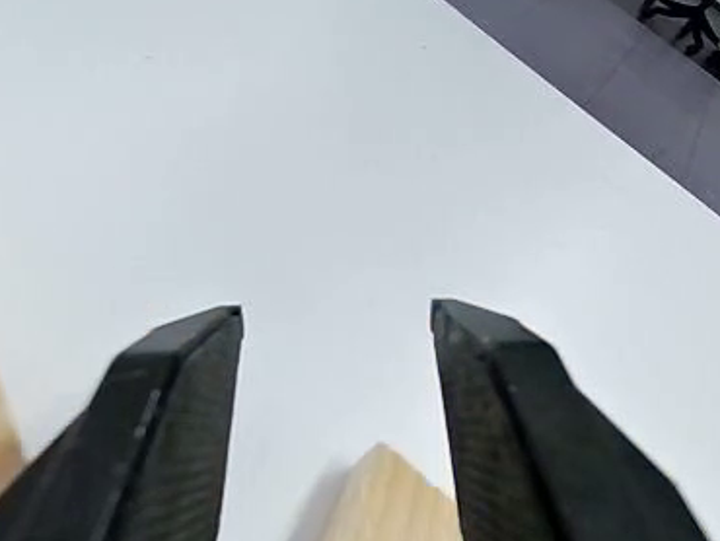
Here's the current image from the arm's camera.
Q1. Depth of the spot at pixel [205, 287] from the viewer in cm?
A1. It's roughly 16.4 cm from the lens.

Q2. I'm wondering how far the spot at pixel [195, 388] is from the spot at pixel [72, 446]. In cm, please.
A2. About 1.7 cm apart.

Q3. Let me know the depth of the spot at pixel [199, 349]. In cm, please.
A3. The camera is 7.6 cm from the spot at pixel [199, 349].

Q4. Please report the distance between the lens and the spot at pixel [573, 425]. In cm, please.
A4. 6.4 cm, roughly.

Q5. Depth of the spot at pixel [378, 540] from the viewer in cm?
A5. Depth: 11.9 cm.

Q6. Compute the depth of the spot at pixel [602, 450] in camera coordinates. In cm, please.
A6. Roughly 6.2 cm from the viewpoint.

